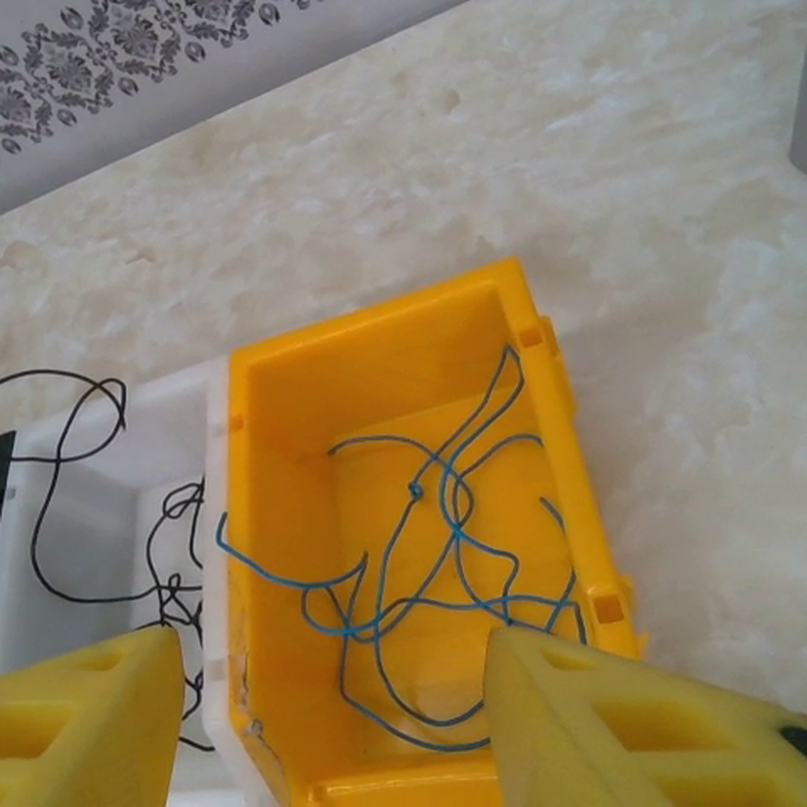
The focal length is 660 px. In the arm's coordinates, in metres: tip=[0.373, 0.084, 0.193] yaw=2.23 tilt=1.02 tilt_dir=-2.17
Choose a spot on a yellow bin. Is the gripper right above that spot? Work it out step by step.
Yellow bin: pixel (279, 505)
Going straight down, the gripper lands at: (558, 722)
Error right in the picture ≈ -0.083 m
Error up in the picture ≈ 0.079 m
Picture right, in the arm's axes = (cos(yaw), sin(yaw)) = (cos(2.23), sin(2.23)) = (-0.612, 0.790)
Picture up, in the arm's axes = (-sin(yaw), cos(yaw)) = (-0.790, -0.612)
Move = error right · picture right + error up · picture up = -0.083 · (-0.612, 0.790) + 0.079 · (-0.790, -0.612) = (-0.012, -0.114) m
New position = tip + move = (0.373, 0.084) + (-0.012, -0.114) = (0.361, -0.030) m
Distance to move = √((-0.012)² + (-0.114)²) = 0.115 m
Lined up (within 0.02 m)? 0.115 ≥ 0.02, so no
